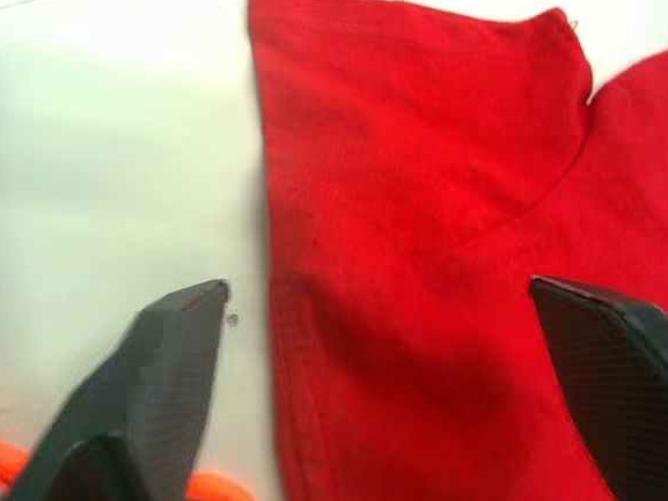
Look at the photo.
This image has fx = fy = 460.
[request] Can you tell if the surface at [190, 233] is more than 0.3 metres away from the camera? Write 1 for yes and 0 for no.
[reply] 0
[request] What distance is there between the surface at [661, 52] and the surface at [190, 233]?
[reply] 0.204 metres
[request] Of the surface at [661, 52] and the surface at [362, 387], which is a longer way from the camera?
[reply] the surface at [661, 52]
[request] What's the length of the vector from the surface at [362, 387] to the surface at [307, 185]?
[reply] 0.056 metres
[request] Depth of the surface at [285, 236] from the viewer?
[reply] 0.115 metres
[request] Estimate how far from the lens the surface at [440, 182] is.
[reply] 0.135 metres
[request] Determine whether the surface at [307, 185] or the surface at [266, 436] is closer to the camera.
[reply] the surface at [266, 436]
